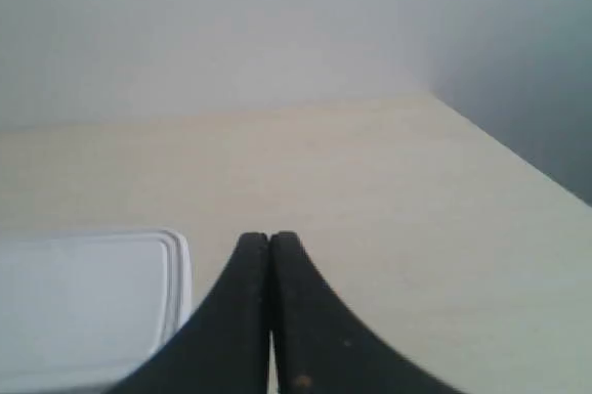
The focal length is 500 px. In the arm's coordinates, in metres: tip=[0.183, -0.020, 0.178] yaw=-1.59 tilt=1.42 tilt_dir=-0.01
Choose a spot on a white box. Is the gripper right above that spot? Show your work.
White box: at (49, 307)
Where the gripper would land: below the image
Error right in the image ≈ -0.167 m
Error up in the image ≈ 0.192 m
Image right, in the arm's axes = (cos(yaw), sin(yaw)) = (cos(-1.59), sin(-1.59)) = (-0.019, -1.000)
Image up, in the arm's axes = (-sin(yaw), cos(yaw)) = (1.000, -0.019)
Move = error right * image right + error up * image up = -0.167 * (-0.019, -1.000) + 0.192 * (1.000, -0.019) = (0.195, 0.163) m
Target = tip + move = (0.183, -0.020) + (0.195, 0.163) = (0.378, 0.143) m
Length of the move = sqrt(0.195^2 + 0.163^2) = 0.254 m
Lined up (within 0.02 m)? 0.254 >= 0.02, so no
